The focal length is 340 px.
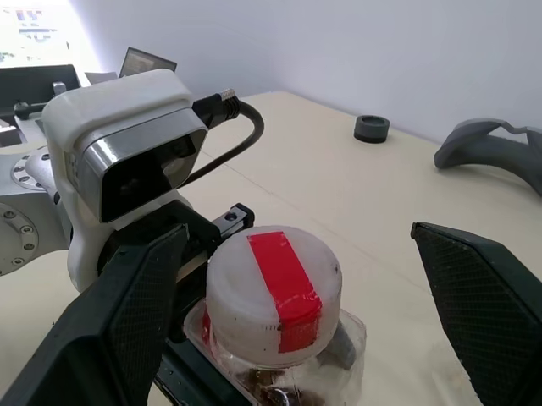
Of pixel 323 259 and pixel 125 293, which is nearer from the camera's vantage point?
pixel 125 293

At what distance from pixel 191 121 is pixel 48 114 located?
0.138 feet

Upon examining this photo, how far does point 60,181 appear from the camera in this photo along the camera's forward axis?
11.4 centimetres

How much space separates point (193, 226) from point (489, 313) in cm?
10.8

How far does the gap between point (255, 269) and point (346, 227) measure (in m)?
0.308

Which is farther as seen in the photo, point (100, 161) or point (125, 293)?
point (100, 161)

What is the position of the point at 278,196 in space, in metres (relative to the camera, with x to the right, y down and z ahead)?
(0.013, -0.010, 0.442)

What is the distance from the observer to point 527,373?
2.41 inches

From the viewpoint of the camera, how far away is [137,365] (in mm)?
66

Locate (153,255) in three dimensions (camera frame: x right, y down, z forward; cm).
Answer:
(-2.7, 1.2, 7.8)

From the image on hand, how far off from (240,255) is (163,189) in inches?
1.93

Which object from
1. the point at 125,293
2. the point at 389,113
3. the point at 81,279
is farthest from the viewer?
the point at 389,113

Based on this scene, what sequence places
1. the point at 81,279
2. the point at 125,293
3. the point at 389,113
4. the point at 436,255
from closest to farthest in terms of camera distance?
1. the point at 125,293
2. the point at 436,255
3. the point at 81,279
4. the point at 389,113

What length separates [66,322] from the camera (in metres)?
0.059

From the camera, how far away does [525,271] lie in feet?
0.226

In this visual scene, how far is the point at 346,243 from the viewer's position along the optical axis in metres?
0.365

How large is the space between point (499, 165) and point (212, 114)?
20.23 inches

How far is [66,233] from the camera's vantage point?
0.167 metres

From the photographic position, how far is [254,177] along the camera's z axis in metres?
0.482

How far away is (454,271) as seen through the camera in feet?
0.265

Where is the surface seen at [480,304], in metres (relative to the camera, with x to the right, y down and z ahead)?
(0.045, 0.022, 0.071)

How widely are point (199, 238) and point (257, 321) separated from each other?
6.3cm

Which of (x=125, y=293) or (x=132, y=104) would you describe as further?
(x=132, y=104)
